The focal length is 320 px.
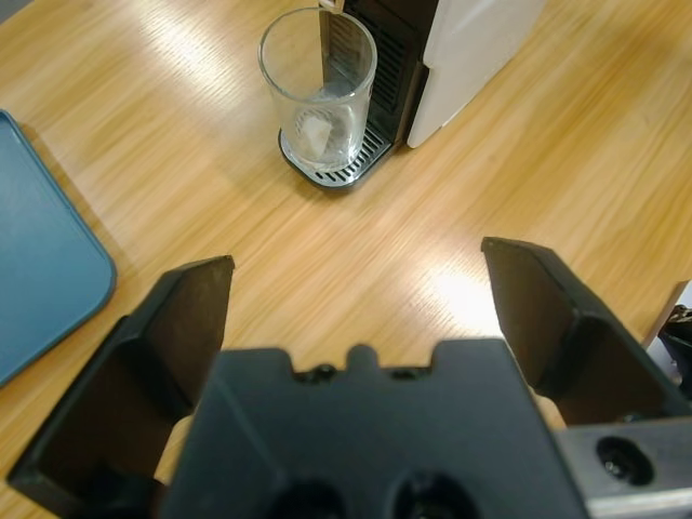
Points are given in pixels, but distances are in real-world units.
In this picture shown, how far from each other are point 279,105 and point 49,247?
235 millimetres

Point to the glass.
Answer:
(320, 93)

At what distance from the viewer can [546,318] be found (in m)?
0.08

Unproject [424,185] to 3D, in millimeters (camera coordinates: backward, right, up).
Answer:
(-303, 67, 89)

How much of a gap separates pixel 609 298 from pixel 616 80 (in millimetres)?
244

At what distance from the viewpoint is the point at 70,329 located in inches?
9.84

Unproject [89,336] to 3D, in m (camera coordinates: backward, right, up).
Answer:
(-0.259, -0.215, -0.046)

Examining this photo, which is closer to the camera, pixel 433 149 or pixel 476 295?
pixel 476 295

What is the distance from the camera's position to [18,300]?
25.8 centimetres

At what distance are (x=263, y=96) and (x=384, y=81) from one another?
0.14 m

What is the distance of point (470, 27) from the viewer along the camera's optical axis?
0.19 meters

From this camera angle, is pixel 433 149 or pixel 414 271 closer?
pixel 414 271

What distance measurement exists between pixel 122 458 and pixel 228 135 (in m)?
0.30

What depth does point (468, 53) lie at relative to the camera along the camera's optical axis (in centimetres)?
22.5

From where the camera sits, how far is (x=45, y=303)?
25.8cm

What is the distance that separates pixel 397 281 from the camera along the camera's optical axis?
283mm

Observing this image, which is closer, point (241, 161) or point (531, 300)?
point (531, 300)

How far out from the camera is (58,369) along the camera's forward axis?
0.25 m
